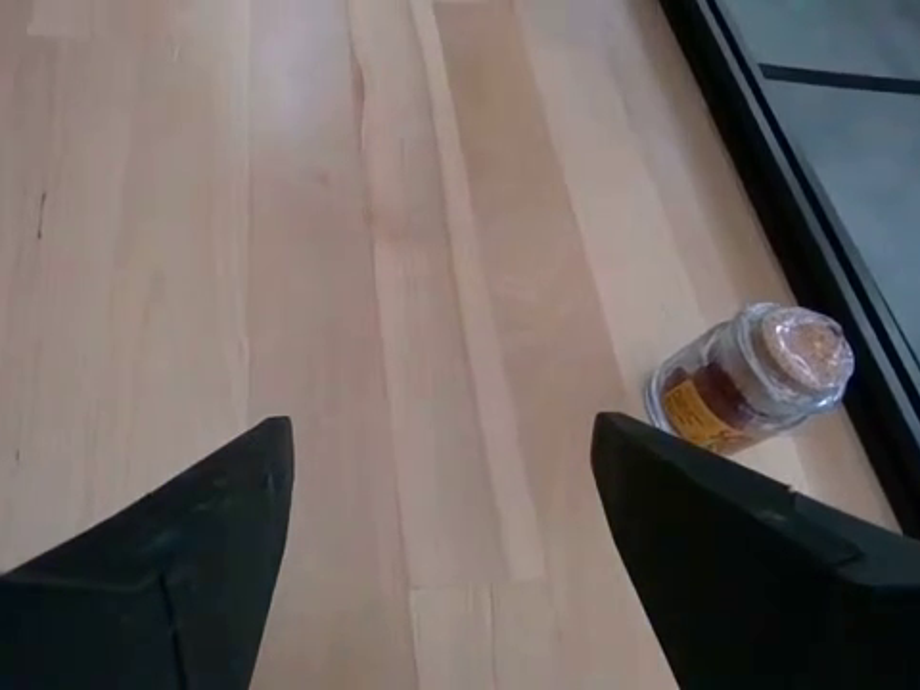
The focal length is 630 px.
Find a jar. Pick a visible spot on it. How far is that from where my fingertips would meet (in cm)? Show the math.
Where the fingertips would meet: pixel (440, 452), depth ~ 10.9 cm
Jar: pixel (758, 374), depth ~ 19.6 cm
Forward = object depth - fingertip depth = 19.6 - 10.9 = 8.7 cm
Right of the fingertips ~ 10.9 cm
Down from the fingertips ~ -1.0 cm
Distance = sqrt(forward**2 + right**2 + down**2) = sqrt(8.7**2 + 10.9**2 + (-1.0)**2) = 14.0 cm
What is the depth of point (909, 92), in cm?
204.1
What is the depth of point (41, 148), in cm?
24.2
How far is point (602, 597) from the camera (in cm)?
20.2
